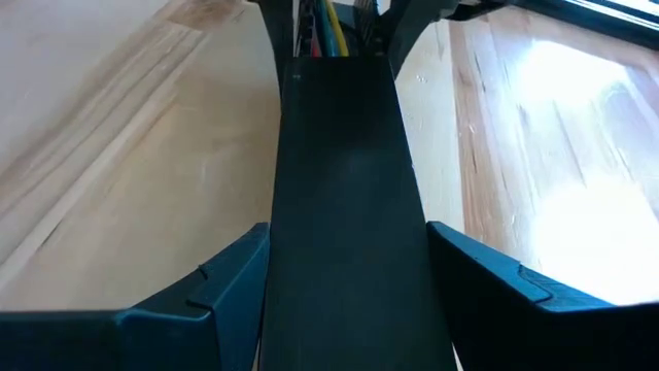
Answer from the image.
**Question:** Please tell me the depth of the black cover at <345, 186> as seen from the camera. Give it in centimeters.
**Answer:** Estimated at 10.6 cm.

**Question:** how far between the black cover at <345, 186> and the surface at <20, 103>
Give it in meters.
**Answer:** About 0.180 m.

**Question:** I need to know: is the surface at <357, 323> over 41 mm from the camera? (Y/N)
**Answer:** Y

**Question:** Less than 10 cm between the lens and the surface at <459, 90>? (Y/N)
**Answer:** N

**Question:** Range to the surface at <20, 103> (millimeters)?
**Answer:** Its depth is about 168 mm.

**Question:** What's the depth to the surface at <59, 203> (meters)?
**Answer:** I'd estimate 0.144 m.

